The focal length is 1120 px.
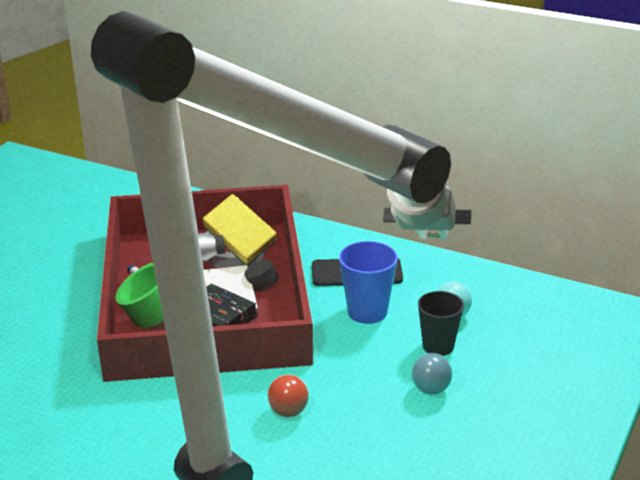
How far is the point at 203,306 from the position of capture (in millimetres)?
1070

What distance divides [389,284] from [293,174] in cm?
63.6

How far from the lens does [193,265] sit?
1038mm

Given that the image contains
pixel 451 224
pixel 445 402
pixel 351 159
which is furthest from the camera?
pixel 445 402

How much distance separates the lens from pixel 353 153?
3.420 ft

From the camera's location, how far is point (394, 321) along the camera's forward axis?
1.697 meters

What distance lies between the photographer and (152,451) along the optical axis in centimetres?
146.3

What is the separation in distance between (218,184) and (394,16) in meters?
0.583

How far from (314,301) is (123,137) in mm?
843

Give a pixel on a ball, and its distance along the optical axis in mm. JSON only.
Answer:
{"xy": [432, 373], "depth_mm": 1518}

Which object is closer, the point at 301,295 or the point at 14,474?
the point at 14,474

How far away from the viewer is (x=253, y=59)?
2.151 metres

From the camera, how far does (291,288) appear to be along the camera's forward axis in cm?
176.9

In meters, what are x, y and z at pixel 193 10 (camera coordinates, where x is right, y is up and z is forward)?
(-0.244, 0.443, 2.158)

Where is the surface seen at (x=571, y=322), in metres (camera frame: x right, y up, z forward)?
(0.380, -0.125, 1.689)

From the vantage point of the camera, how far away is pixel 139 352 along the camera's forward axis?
5.127 feet

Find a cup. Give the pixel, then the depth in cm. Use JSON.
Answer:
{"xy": [368, 286], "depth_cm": 164.4}

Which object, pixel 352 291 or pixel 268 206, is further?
pixel 268 206

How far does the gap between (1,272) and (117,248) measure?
7.58 inches
